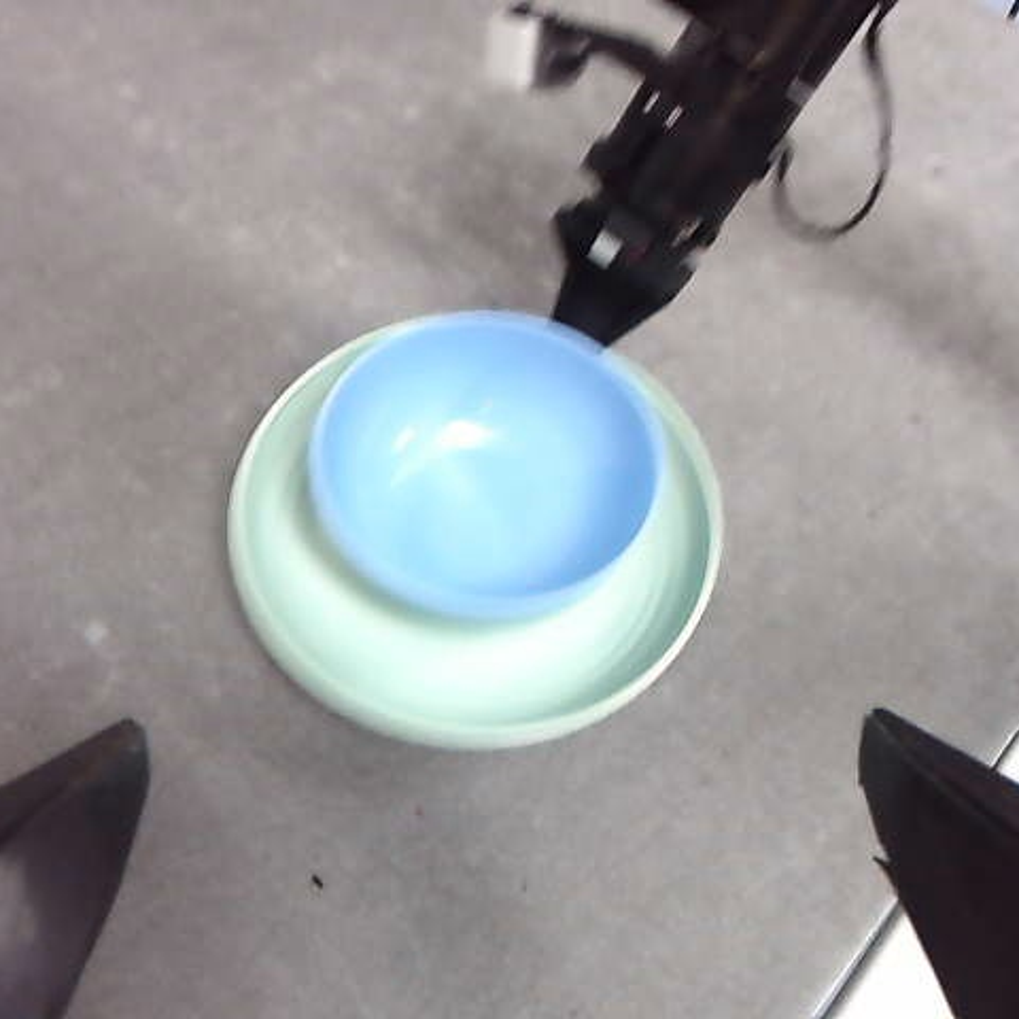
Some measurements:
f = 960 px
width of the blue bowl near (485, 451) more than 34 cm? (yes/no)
no

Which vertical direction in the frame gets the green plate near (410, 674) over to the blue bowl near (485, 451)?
up

